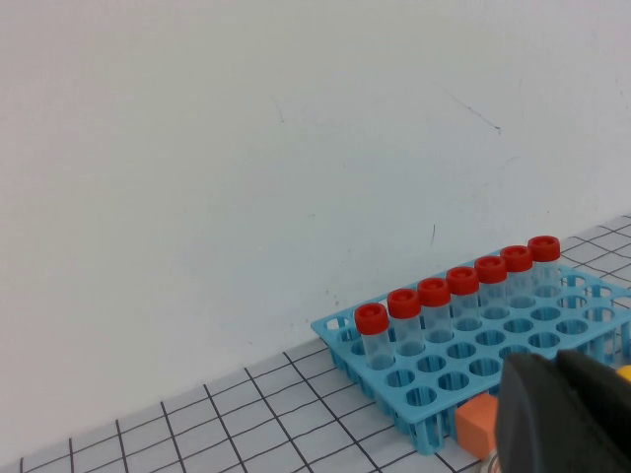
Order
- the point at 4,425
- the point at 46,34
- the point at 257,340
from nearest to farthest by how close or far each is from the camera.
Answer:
the point at 46,34 < the point at 4,425 < the point at 257,340

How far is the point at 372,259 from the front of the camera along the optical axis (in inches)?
28.80

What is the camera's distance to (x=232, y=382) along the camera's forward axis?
0.67 meters

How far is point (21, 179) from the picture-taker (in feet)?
1.79

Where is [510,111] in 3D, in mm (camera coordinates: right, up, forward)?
(243, 166, 762)

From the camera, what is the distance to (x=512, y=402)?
10.6cm

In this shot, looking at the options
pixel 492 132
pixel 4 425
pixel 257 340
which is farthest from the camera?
pixel 492 132

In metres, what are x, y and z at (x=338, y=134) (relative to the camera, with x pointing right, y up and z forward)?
(0.023, 0.121, 0.668)

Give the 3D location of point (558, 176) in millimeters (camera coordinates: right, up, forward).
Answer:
(330, 91, 827)

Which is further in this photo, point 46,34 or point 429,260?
point 429,260

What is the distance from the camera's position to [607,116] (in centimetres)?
83.7

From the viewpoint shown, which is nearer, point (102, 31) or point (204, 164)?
point (102, 31)

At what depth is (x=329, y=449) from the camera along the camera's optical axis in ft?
1.76

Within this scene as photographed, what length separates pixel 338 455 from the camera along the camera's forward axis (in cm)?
52.7

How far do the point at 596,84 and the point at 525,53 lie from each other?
0.442 feet

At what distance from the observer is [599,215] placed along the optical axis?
2.901 ft

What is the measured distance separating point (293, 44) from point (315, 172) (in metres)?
0.14

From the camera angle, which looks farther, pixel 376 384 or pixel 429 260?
pixel 429 260

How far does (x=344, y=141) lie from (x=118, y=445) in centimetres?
39.7

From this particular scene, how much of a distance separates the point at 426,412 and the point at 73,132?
397 millimetres

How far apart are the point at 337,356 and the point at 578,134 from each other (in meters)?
0.47

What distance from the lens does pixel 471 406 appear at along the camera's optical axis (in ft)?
1.61
